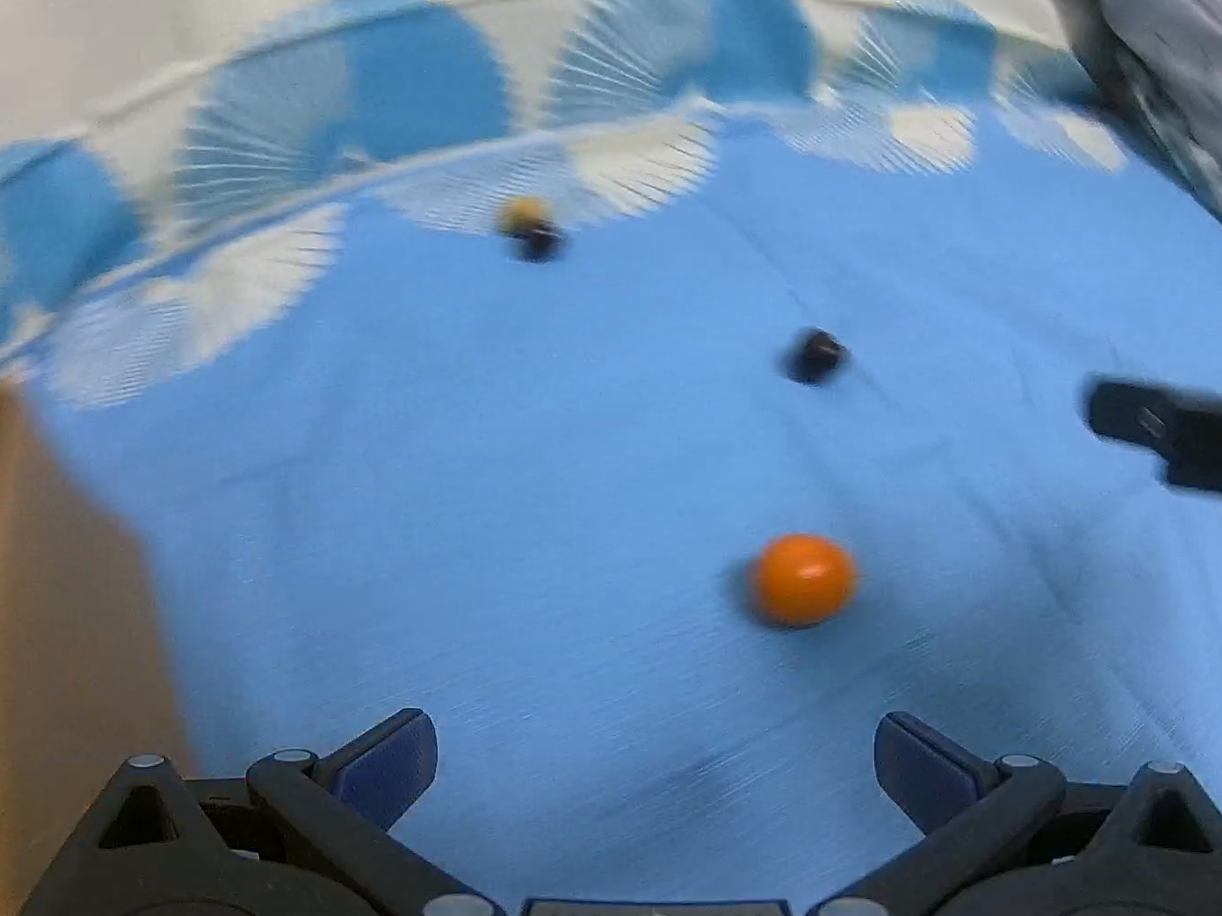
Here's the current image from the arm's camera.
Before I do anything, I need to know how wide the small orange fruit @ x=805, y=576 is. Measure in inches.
1.6
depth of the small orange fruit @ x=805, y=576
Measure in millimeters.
246
